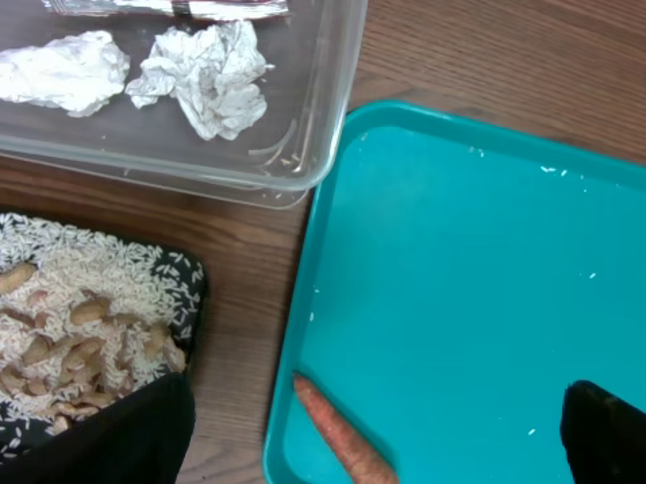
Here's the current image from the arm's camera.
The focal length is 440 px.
What do the fingertips have to move, sideways, up/down and forward/back, to reach the carrot?
[A] 1.0 cm left, then 20.5 cm up, then 13.7 cm forward [B] 1.0 cm left, then 20.5 cm down, then 13.7 cm forward

B

Moving forward 29 cm along where it's aimed, does the hand stay short of the foil wrapper at (68,73)?
[A] No [B] Yes

A

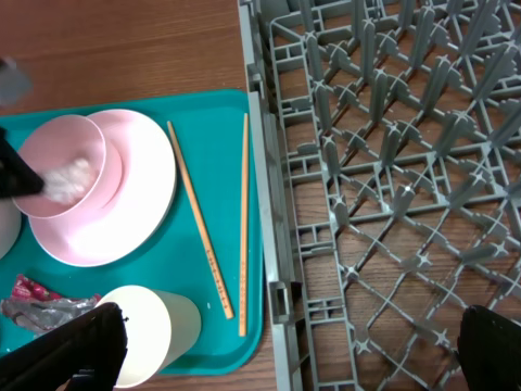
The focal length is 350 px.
Moving forward 40 cm along where it's aimed, does the hand stay short of the teal tray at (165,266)?
[A] No [B] Yes

A

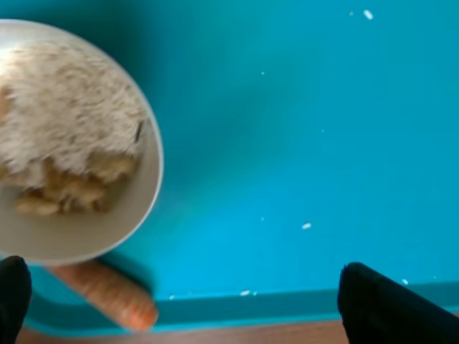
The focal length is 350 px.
Moving forward 7 cm along where it's aimed, does the hand stay short of the carrot?
[A] Yes [B] No

A

